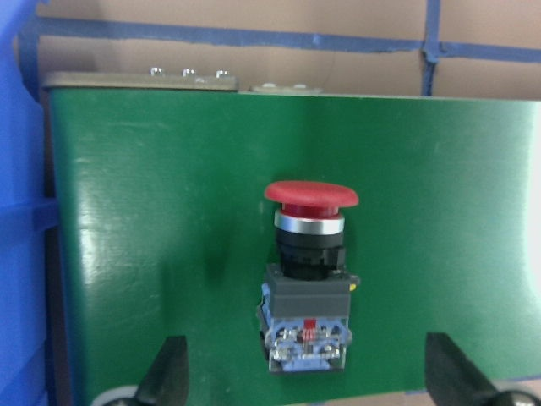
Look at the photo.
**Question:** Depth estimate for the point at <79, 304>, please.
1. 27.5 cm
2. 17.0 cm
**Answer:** 2. 17.0 cm

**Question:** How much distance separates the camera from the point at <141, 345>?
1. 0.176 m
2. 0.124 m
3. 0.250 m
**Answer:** 1. 0.176 m

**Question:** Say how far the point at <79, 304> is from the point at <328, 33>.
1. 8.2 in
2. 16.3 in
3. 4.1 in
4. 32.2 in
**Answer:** 1. 8.2 in

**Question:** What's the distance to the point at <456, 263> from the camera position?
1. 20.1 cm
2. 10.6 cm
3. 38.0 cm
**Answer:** 1. 20.1 cm

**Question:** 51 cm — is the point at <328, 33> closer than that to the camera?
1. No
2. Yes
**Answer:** 2. Yes

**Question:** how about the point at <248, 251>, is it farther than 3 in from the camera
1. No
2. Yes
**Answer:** 2. Yes

